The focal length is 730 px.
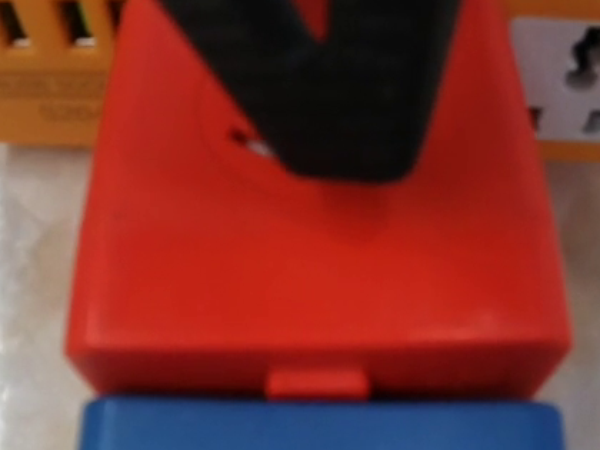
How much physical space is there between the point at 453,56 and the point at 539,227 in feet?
0.091

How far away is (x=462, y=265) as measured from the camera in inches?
3.14

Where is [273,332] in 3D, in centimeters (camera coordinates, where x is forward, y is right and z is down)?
(7.7, -0.3, 1.1)

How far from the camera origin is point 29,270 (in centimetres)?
15.0

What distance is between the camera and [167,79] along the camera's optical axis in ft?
0.309

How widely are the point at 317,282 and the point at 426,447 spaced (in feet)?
0.071

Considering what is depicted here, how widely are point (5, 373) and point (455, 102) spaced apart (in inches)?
4.15

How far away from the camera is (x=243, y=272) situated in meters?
0.080

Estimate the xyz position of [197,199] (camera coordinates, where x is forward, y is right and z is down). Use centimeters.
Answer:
(8.5, -1.2, -0.3)

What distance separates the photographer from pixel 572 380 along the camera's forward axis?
141 mm

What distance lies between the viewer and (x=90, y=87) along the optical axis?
0.436ft

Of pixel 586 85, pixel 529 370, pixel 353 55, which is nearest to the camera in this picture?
pixel 353 55

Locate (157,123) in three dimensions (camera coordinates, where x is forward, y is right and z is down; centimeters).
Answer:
(9.0, -1.8, -1.3)

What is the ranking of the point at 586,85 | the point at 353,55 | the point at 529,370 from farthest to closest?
the point at 586,85 → the point at 529,370 → the point at 353,55

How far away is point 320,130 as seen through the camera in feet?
0.231

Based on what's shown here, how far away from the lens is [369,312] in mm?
78

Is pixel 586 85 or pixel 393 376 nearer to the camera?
pixel 393 376

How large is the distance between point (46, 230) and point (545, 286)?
0.365 ft

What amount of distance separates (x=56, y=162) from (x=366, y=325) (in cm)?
10.6

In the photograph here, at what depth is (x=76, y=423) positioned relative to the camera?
5.45 inches

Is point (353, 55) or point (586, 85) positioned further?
point (586, 85)

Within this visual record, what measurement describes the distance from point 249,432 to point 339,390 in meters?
0.011
